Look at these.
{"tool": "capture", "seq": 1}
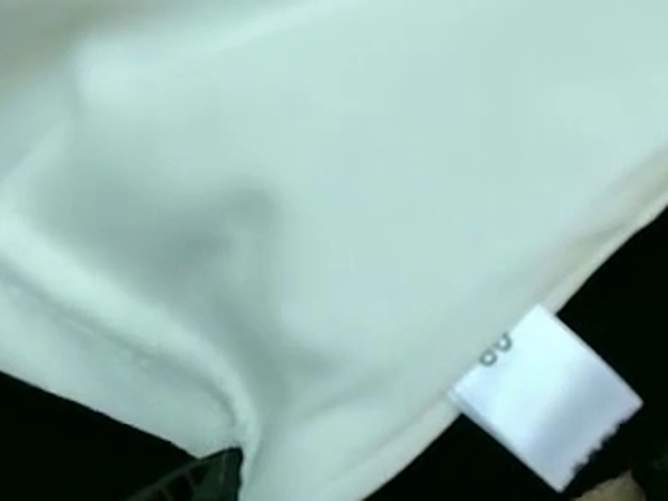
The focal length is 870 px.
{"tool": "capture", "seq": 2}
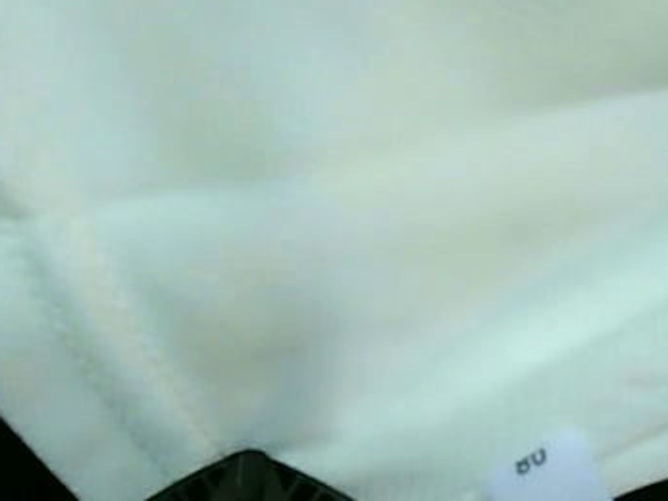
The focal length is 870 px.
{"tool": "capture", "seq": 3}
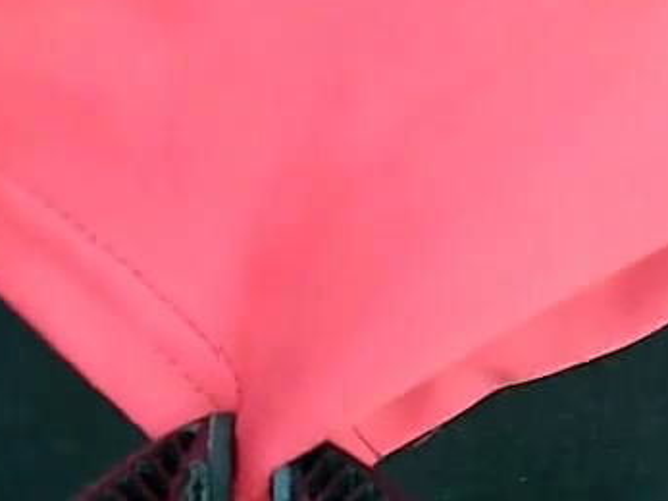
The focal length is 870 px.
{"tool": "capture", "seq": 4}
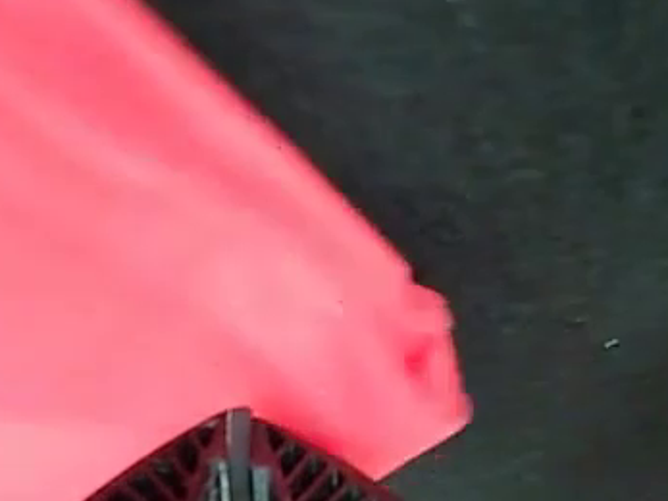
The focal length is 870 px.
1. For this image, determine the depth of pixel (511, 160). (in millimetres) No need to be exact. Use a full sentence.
From where the picture was taken, pixel (511, 160) is about 141mm away.
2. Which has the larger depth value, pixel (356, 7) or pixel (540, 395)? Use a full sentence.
In this photo, of pixel (356, 7) and pixel (540, 395), the more distant one is pixel (540, 395).
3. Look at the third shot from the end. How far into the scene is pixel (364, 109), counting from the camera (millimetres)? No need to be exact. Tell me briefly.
Pixel (364, 109) sits 138mm from the camera.
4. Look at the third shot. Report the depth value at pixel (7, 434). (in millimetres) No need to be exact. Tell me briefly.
Along the camera's viewing axis, pixel (7, 434) is 197mm out.
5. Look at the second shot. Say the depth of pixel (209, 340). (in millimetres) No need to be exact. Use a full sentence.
From where the picture was taken, pixel (209, 340) is about 142mm away.
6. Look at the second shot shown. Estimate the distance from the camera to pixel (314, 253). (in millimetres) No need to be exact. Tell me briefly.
The depth at pixel (314, 253) is 139mm.
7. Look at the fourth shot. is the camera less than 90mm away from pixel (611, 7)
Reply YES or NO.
NO
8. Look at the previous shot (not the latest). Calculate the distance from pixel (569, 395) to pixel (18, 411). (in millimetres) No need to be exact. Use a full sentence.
The segment joining pixel (569, 395) and pixel (18, 411) has a length of 138mm.
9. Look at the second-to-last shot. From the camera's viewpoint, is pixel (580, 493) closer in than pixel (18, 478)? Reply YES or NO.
NO
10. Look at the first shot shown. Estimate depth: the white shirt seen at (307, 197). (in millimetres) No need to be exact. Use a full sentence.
Along the camera's viewing axis, the white shirt seen at (307, 197) is 143mm out.
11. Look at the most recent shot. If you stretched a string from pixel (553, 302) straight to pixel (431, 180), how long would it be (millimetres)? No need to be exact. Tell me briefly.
distance from pixel (553, 302) to pixel (431, 180) is roughly 34mm
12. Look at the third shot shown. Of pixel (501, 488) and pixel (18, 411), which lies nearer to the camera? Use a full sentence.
Of pixel (501, 488) and pixel (18, 411), the shallower in depth is pixel (18, 411).
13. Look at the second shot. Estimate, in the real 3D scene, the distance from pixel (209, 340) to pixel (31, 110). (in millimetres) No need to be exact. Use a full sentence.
The segment joining pixel (209, 340) and pixel (31, 110) has a length of 44mm.
